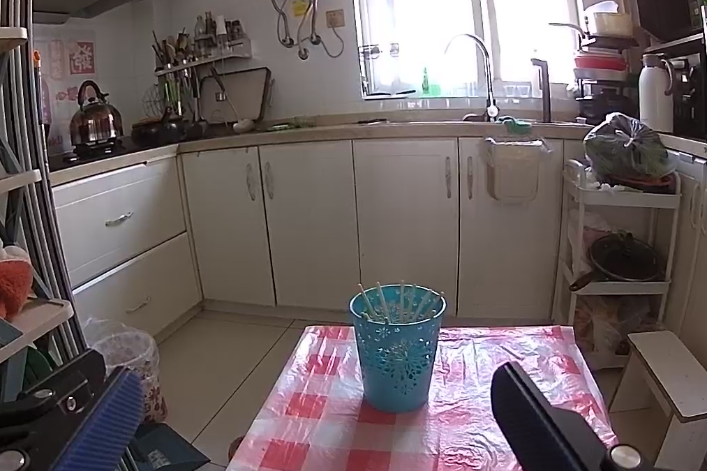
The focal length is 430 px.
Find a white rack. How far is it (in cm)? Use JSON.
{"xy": [575, 178], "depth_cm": 114.0}
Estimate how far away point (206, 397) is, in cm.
136.2
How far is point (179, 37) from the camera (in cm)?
205.6
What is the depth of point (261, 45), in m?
2.018
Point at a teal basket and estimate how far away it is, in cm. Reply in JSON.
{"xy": [396, 351], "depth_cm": 56.1}
